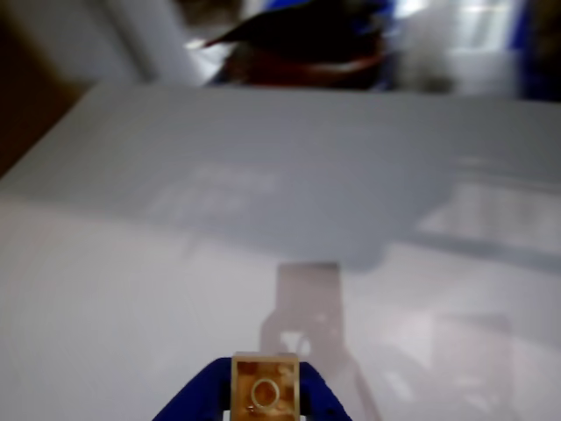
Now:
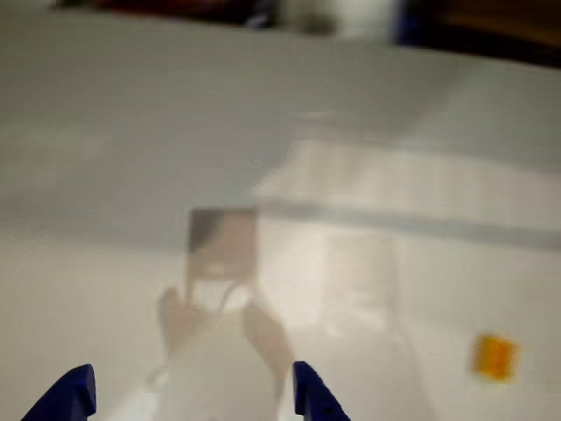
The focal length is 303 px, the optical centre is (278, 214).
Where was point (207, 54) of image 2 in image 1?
[349, 95]
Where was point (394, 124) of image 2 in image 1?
[548, 157]
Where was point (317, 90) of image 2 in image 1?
[460, 124]
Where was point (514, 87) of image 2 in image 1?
out of view
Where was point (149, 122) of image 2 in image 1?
[299, 151]
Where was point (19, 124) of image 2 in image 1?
[196, 150]
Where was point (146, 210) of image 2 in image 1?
[297, 224]
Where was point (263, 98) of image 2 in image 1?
[404, 131]
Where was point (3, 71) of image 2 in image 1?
[182, 109]
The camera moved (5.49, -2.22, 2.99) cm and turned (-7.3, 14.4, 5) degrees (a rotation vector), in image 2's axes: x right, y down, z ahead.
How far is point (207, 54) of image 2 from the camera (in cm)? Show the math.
Same point in image 1: (349, 95)
Lens distortion: small
With the camera's turn undone = (349, 95) rotated by (7.3, -14.4, -5) degrees = (261, 48)
Parallax in x = 261 - 207 = 54 px
Pixels from centre = 261 - 278 = -17 px
Depth = (focal length * move right - pixels from centre * move ahead) / parallax = (303 * 5.49 - (-17) * 2.99) / 54 = (1663.47 - (-50.83)) / 54 = 1714.3 / 54 = 31.7 cm
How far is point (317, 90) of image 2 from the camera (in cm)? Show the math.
Same point in image 1: (460, 124)
Lens distortion: small
With the camera's turn undone = (460, 124) rotated by (7.3, -14.4, -5) degrees = (365, 81)
Parallax in x = 365 - 317 = 48 px
Pixels from centre = 365 - 278 = 87 px
Depth = (focal length * move right - pixels from centre * move ahead) / parallax = (303 * 5.49 - 87 * 2.99) / 48 = (1663.47 - 260.13) / 48 = 1403.34 / 48 = 29.2 cm
